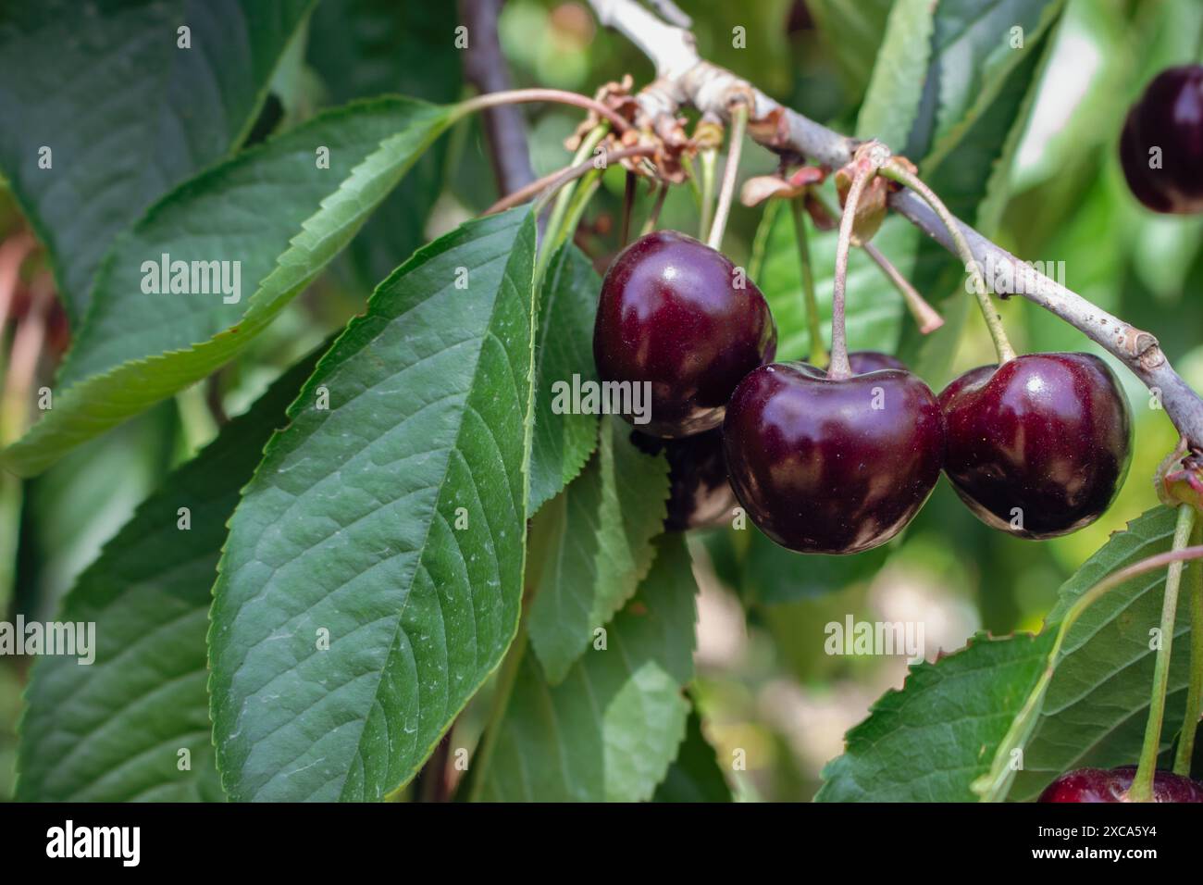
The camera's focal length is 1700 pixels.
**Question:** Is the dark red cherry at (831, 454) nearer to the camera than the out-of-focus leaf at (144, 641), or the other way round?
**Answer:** the dark red cherry

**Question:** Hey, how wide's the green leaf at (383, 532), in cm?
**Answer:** about 3.5 centimetres

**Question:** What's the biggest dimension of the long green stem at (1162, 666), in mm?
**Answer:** about 35 millimetres

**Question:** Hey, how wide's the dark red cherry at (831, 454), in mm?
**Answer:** about 25 millimetres

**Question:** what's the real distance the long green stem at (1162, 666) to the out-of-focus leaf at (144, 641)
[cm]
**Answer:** about 15.1 centimetres

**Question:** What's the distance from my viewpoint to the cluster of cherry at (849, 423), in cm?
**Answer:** about 19.7 centimetres

